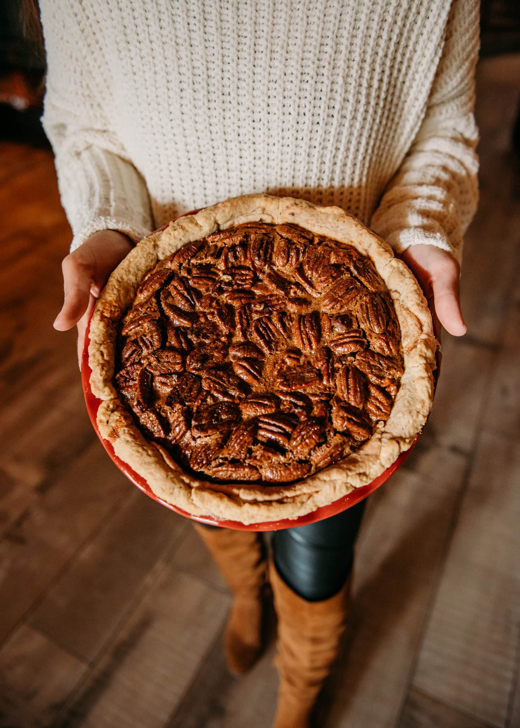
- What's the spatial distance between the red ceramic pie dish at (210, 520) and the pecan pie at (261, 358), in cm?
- About 13.7 cm
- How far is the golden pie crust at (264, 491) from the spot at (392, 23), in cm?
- About 36.8 cm
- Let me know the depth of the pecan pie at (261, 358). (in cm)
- About 50.2 cm
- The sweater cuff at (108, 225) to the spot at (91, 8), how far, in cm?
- About 16.5 cm
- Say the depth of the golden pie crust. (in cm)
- About 44.0 cm
